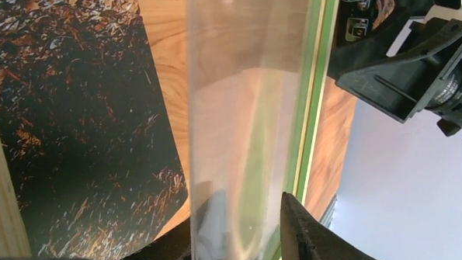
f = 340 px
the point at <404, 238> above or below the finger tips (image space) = below
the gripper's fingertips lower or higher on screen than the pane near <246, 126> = lower
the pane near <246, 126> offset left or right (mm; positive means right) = -6
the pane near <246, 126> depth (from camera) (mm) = 252
